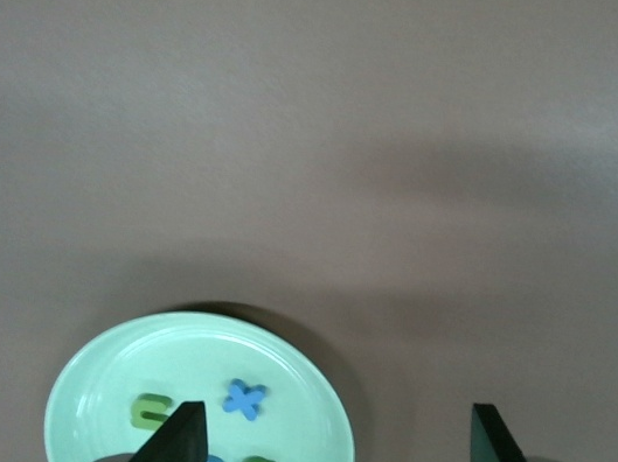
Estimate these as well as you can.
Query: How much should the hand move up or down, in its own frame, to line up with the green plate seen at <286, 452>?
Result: Down by 8.9 cm.
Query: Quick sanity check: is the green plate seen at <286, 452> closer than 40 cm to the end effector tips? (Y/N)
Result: Y.
